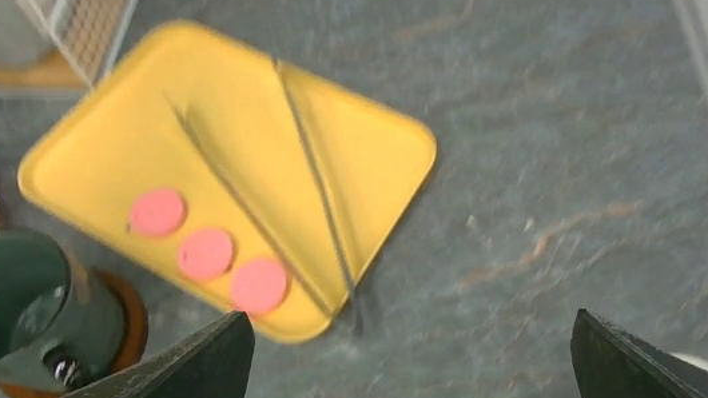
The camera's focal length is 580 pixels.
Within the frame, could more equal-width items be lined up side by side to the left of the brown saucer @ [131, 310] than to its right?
no
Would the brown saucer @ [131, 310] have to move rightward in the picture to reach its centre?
yes
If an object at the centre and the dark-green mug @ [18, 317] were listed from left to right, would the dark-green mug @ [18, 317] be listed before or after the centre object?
before
